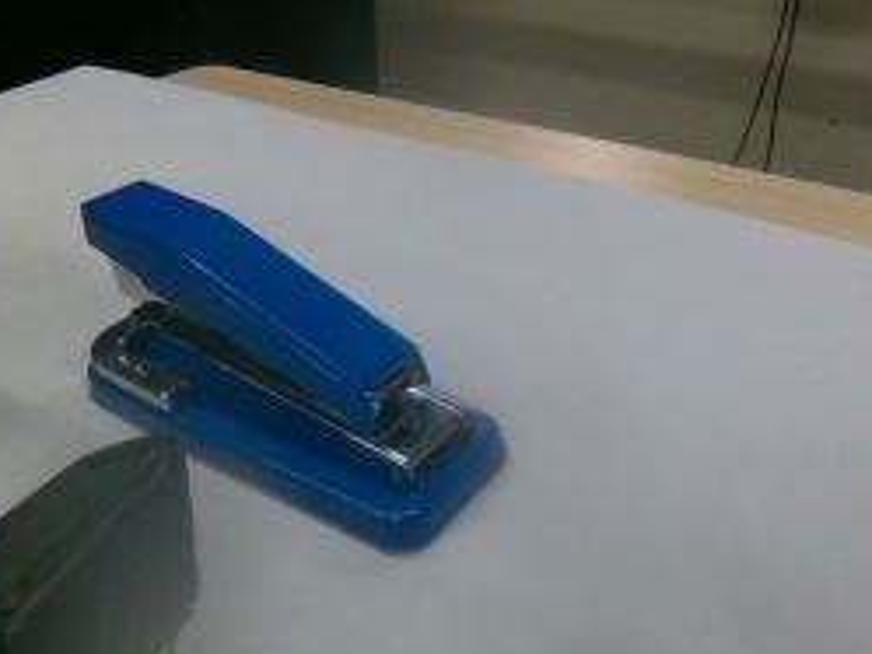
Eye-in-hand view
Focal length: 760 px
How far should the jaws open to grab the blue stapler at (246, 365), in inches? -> about 2.3 in
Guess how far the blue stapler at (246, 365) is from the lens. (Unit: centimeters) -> about 21.2 cm
